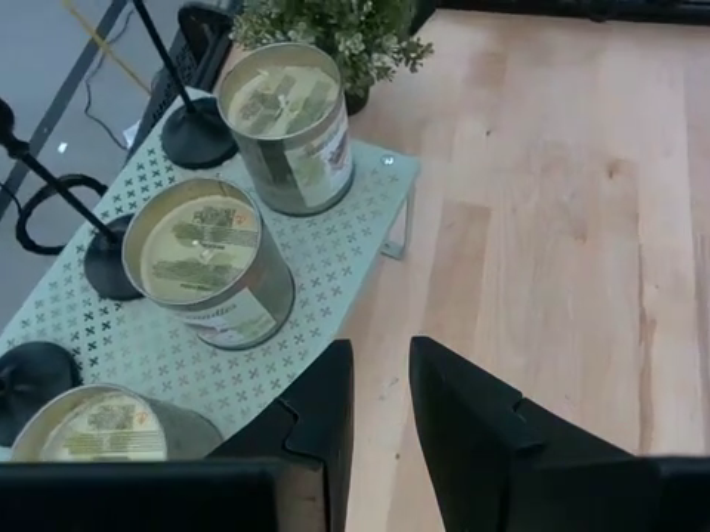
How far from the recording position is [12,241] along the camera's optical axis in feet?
4.837

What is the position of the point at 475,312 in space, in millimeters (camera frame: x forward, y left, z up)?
(450, -111, -43)

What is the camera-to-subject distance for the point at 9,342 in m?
0.316

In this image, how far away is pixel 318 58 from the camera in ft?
0.972

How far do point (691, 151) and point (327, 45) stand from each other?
39.5 cm

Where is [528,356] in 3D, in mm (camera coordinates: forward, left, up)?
(430, -153, -81)

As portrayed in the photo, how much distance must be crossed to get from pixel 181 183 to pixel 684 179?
49.3 centimetres

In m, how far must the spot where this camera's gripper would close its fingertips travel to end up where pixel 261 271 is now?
0.155

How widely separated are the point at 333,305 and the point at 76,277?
18.9 cm

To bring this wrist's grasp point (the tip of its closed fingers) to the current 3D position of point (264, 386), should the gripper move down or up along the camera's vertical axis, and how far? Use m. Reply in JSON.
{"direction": "down", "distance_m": 0.056}

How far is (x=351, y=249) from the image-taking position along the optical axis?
337 mm

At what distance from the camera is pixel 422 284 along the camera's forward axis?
465 millimetres

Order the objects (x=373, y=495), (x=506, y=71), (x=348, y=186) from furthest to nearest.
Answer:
(x=506, y=71) > (x=373, y=495) > (x=348, y=186)

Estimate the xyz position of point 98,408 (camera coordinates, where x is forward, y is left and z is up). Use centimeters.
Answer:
(21.3, 11.8, -6.6)

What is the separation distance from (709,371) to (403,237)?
0.288 m

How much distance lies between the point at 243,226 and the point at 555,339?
31.0 centimetres

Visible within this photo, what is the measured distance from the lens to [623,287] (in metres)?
0.453

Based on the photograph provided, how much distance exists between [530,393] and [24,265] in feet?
5.145

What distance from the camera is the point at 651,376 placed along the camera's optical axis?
1.370ft

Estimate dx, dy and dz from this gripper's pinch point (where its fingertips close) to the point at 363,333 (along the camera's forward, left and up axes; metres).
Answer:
(0.337, -0.002, -0.043)

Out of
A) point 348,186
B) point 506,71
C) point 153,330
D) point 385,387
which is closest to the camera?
point 153,330

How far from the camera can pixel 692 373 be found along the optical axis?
41.6cm

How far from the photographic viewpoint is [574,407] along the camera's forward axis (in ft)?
1.344

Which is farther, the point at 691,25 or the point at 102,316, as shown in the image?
the point at 691,25

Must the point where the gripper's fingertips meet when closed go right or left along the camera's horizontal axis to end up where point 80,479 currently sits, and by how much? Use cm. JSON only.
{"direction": "left", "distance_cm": 2.5}

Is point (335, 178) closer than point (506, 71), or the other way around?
point (335, 178)

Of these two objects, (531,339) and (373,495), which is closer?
(373,495)
